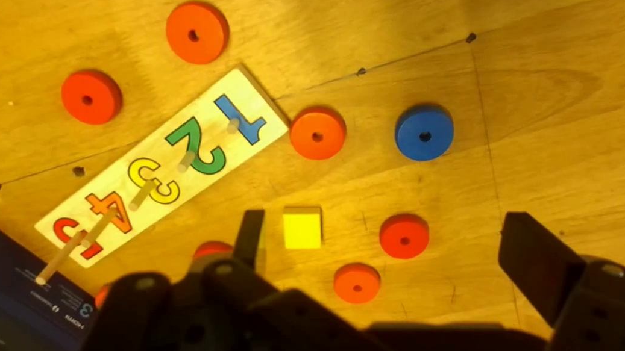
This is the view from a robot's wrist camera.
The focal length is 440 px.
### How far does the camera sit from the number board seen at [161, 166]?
31.1 cm

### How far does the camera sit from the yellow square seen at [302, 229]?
33.4 cm

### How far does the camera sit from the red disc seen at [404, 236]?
33.3 cm

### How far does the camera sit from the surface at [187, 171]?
31.2 cm

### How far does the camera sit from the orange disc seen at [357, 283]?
36.0 cm

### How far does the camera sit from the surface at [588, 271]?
11.9 cm

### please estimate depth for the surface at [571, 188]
31.7 cm

